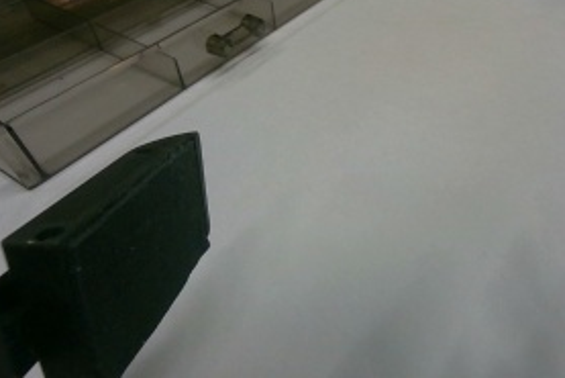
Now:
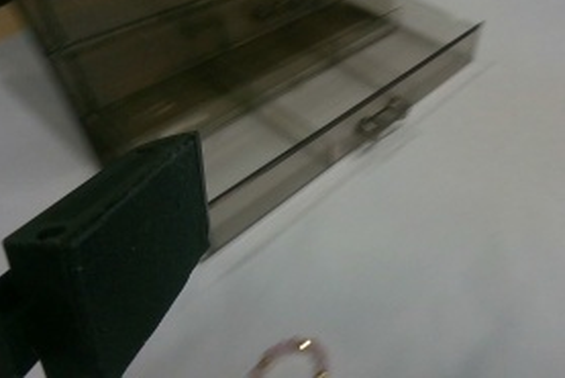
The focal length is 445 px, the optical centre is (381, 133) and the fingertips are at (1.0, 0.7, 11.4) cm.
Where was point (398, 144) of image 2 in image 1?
[260, 61]
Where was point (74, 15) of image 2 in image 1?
out of view
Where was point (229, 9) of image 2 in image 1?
out of view
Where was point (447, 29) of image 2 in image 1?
out of view
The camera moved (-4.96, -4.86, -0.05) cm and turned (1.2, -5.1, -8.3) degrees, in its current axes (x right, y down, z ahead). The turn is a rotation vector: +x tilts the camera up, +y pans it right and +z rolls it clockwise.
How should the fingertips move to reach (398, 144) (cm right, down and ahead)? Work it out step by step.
Match in image 1: (260, 61)
Lens distortion: small
Without the rotation = (260, 61) rotated by (-1.2, 5.1, 8.3) degrees = (312, 58)
Shift in x = 312 - 398 = -86 px
Pixels from centre = 312 - 381 = -69 px
Depth = (focal length · move right - pixels from centre · move ahead) / shift = (445 · (-4.96) - (-69) · (-0.05)) / (-86) = (-2207.2 - 3.45) / (-86) = -2210.65 / (-86) = 25.7 cm
Right of the camera = (x - centre x) · depth / focal length = (398 - 381) · 25.7 / 445 = 1.0 cm
Down from the camera = (y - centre y) · depth / focal length = (144 - 133) · 25.7 / 445 = 0.6 cm
Offset = (right, down, depth) - fingertips = (1.0, 0.6, 25.7) - (1.0, 0.7, 11.4) = (0.0, -0.1, 14.3) cm
Between the fingers? no
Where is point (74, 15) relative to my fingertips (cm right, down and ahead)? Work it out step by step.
Match in image 1: out of view, so can't triangulate
Depth ≈ 17.6 cm
Right of the camera ≈ -12.3 cm
Down from the camera ≈ -4.7 cm
Offset = (right, down, depth) - fingertips = (-12.3, -4.7, 17.6) - (1.0, 0.7, 11.4) = (-13.3, -5.4, 6.2) cm
Between the fingers? no
